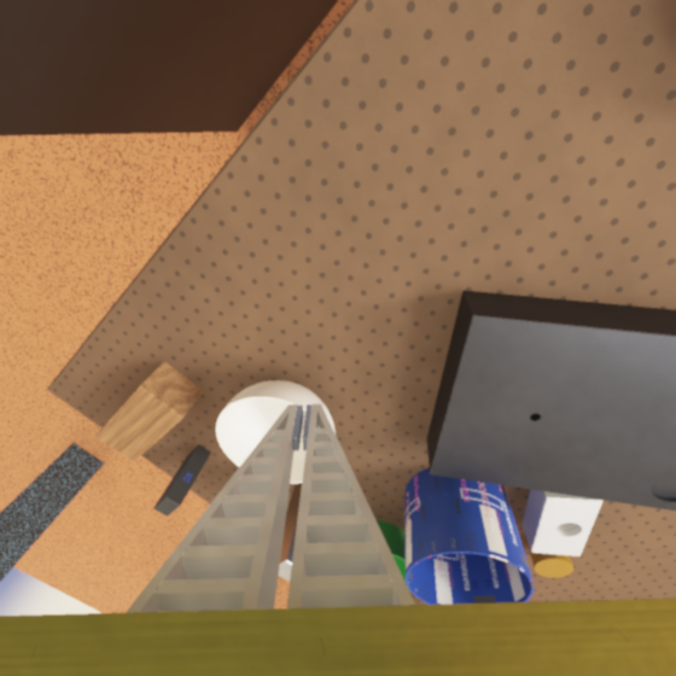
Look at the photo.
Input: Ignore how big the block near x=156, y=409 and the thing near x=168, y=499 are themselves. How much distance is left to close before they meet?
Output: Approx. 0.03 meters.
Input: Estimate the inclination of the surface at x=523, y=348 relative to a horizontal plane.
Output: Approx. 0°.
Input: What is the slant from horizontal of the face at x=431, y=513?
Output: Approx. 90°.
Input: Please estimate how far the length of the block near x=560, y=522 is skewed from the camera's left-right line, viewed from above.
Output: Approx. 83°.
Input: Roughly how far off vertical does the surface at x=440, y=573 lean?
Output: Approx. 0°.
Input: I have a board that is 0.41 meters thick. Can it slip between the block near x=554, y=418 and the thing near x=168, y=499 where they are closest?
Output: No.
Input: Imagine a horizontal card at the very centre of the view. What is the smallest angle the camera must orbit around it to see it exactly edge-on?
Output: Approx. 58°.
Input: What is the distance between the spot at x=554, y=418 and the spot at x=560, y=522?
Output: Approx. 0.11 meters.
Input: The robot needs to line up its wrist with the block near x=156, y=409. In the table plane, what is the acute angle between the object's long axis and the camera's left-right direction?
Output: Approx. 45°.
